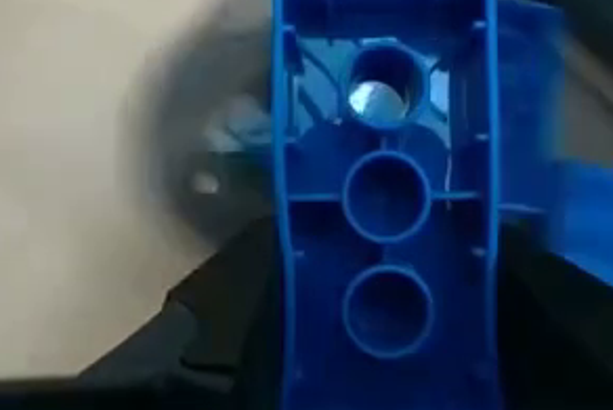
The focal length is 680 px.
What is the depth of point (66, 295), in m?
0.193
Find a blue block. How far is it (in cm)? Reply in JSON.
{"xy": [387, 167], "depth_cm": 9.9}
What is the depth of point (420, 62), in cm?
10.0
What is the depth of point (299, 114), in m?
0.104
